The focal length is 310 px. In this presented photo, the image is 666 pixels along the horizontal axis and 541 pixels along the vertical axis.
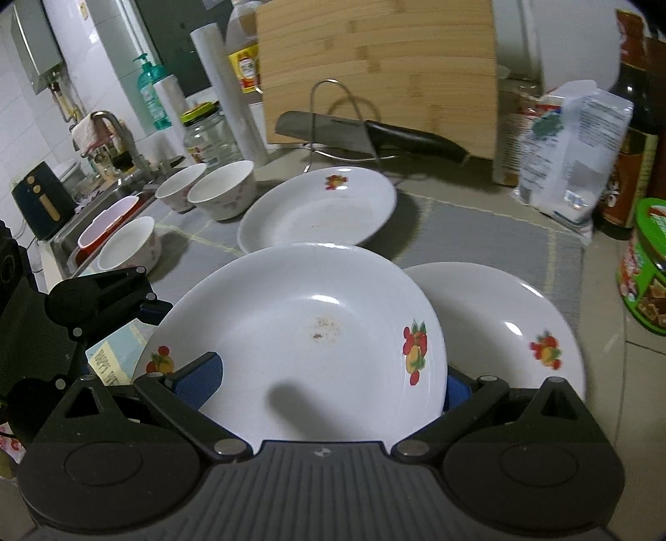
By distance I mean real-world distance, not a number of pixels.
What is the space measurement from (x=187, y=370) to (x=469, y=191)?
356 millimetres

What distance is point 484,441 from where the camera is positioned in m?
0.053

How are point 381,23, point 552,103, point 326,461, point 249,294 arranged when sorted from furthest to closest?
point 381,23, point 552,103, point 249,294, point 326,461

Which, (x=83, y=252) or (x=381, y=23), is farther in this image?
(x=83, y=252)

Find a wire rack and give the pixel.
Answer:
(366, 133)

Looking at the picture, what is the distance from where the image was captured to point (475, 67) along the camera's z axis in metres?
0.241

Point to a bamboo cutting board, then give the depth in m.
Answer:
[375,71], 0.311 m

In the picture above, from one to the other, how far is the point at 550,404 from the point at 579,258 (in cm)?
24.5

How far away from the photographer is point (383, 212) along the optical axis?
305 mm

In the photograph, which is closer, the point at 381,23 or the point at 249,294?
the point at 249,294

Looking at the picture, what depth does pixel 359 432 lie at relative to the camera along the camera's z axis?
131 millimetres

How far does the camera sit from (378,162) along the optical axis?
1.195ft

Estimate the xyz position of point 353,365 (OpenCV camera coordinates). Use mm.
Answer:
(16, 41, 154)

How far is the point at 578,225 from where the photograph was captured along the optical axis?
0.766ft

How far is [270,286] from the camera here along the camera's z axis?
0.192 meters

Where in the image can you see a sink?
[102,205]

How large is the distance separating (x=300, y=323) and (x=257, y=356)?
0.032 m

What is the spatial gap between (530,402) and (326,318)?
12.3cm

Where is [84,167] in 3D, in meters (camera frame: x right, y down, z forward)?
(-1.278, -0.633, 1.207)

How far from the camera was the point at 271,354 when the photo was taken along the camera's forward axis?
6.82 inches
